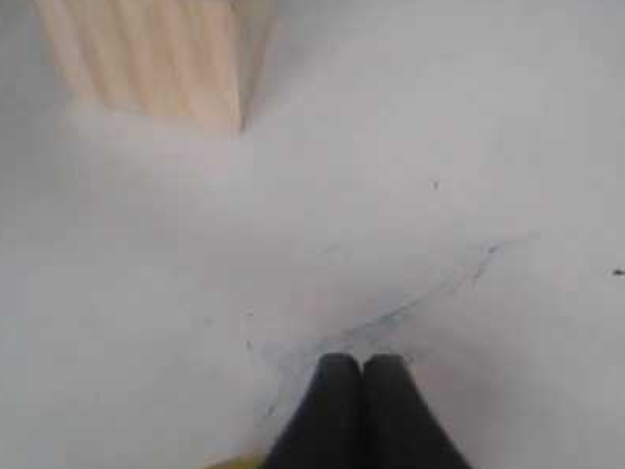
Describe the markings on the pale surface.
It has a smudgy, curved bluish-grey streak and a few small dark specks.
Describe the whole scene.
A wrist or gripper camera looks down at a pale, scuffed surface. A piece of light wood stands at the upper left, and dark gripper fingers reach in from the bottom. A bit of something yellow shows at the bottom edge beside the fingers.
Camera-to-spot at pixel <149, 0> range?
0.227m or so.
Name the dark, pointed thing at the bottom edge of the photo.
The gripper's fingers
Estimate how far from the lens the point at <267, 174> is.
About 0.261m from the camera.
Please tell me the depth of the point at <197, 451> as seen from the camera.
Estimated at 0.213m.
